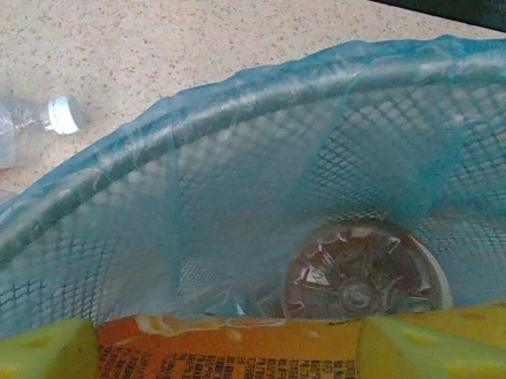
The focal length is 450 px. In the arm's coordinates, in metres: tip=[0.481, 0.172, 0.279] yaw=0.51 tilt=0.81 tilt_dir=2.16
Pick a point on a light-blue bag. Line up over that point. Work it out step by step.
Light-blue bag: pixel (451, 138)
Going straight down, the gripper lands at: (234, 339)
Error right in the picture ≈ 0.054 m
Error up in the picture ≈ 0.044 m
Picture right, in the arm's axes = (cos(yaw), sin(yaw)) = (cos(0.51), sin(0.51)) = (0.873, 0.488)
Picture up, in the arm's axes = (-sin(yaw), cos(yaw)) = (-0.488, 0.873)
Move = error right * picture right + error up * picture up = 0.054 * (0.873, 0.488) + 0.044 * (-0.488, 0.873) = (0.026, 0.065) m
Goal = tip + move = (0.481, 0.172) + (0.026, 0.065) = (0.507, 0.237) m
Distance to move = sqrt(0.026^2 + 0.065^2) = 0.070 m
Already lined up (within 0.02 m)? 0.070 >= 0.02, so no
